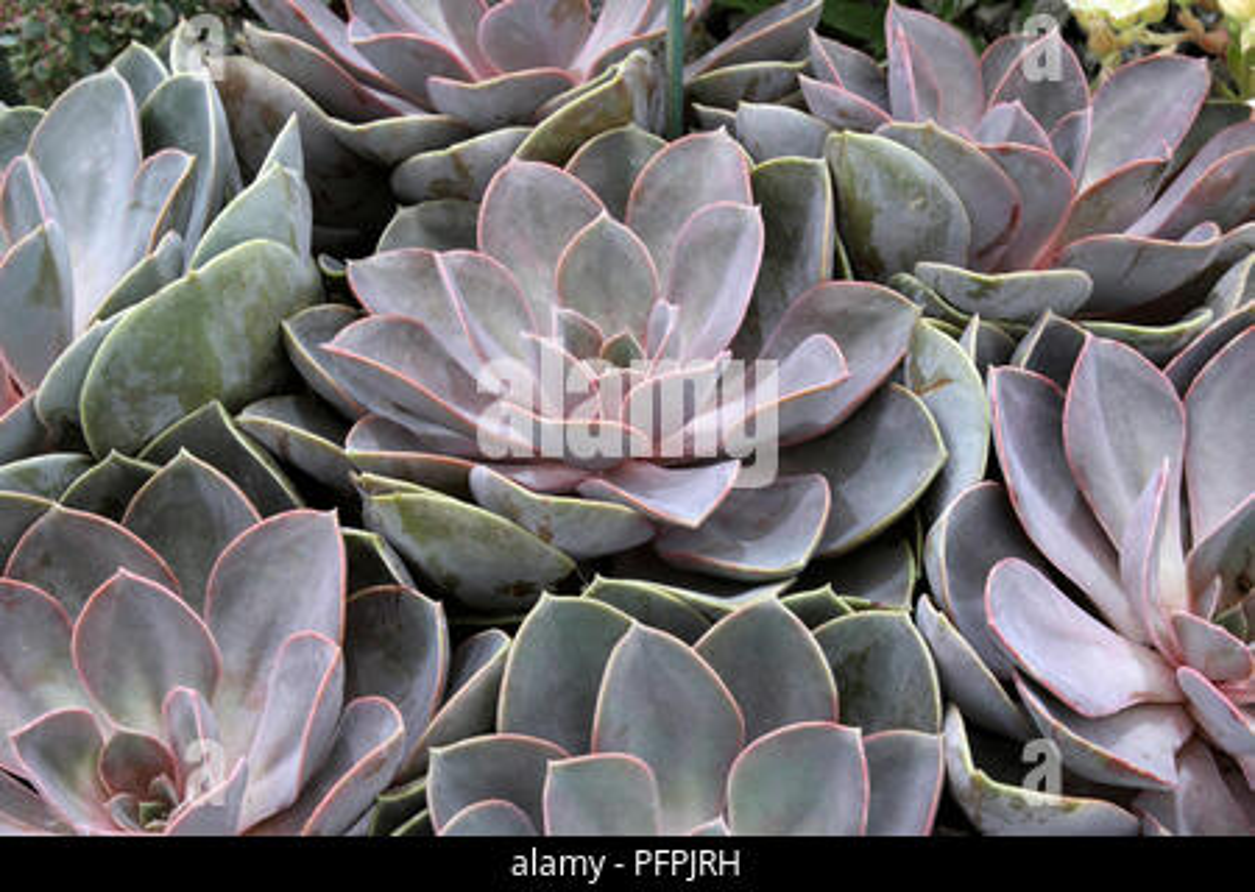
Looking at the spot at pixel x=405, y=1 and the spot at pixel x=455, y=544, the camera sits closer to the spot at pixel x=455, y=544.
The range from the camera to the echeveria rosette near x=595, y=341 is 523 mm.
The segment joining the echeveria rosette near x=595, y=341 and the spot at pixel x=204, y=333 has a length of 94 mm.
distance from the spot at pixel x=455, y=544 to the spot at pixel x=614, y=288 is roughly 88 mm
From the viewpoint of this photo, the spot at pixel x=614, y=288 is 534 mm away.
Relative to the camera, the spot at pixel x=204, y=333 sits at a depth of 505 mm.
